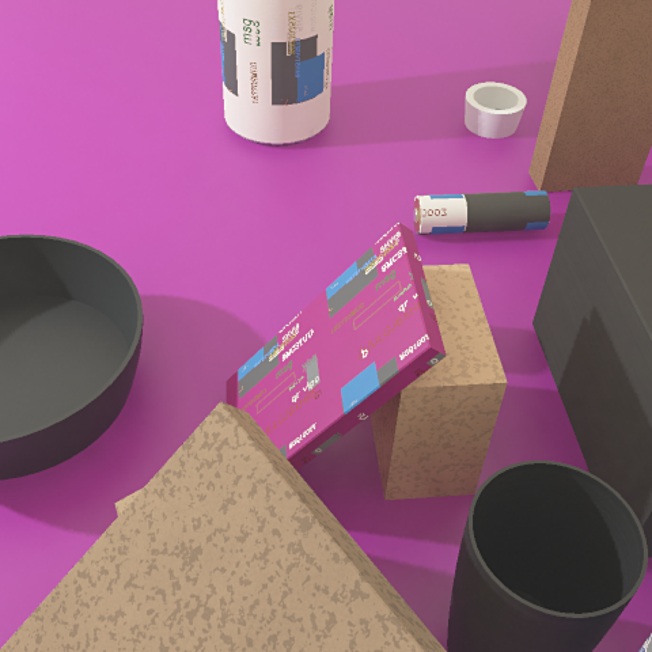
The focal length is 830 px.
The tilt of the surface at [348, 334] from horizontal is 51 degrees.
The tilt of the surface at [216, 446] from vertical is 53 degrees.
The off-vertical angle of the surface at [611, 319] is 0 degrees.
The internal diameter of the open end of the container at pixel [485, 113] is 2.8 cm.
